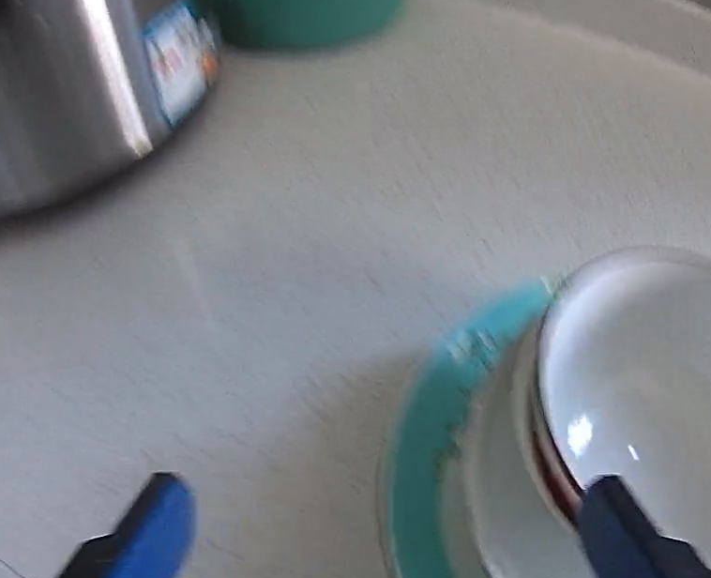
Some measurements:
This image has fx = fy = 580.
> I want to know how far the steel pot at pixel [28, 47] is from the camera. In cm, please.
28.3
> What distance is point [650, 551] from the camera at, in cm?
7.8
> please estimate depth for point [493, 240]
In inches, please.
13.9
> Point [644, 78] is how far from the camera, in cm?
48.6
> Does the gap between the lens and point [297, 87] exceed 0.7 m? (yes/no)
No.
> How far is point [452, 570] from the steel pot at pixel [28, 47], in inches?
13.7
